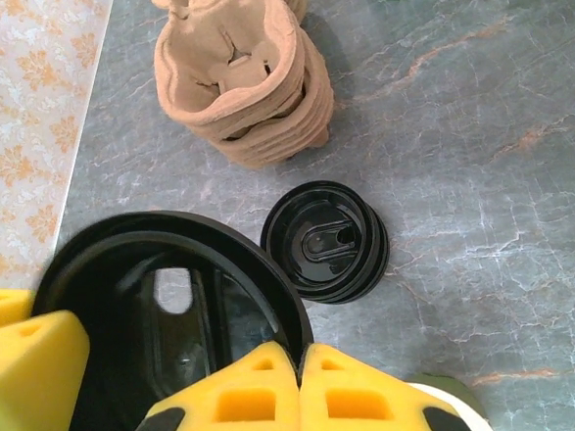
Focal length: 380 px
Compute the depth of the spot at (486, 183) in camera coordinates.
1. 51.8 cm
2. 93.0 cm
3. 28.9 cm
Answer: 3. 28.9 cm
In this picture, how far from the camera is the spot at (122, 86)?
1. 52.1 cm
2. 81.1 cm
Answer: 1. 52.1 cm
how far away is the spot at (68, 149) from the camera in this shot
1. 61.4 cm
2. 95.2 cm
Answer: 1. 61.4 cm
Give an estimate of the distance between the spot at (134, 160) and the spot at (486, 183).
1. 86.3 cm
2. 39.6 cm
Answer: 2. 39.6 cm
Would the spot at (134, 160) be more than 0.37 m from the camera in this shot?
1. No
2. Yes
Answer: 2. Yes
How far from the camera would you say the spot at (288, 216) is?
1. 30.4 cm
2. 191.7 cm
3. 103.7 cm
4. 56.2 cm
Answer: 1. 30.4 cm
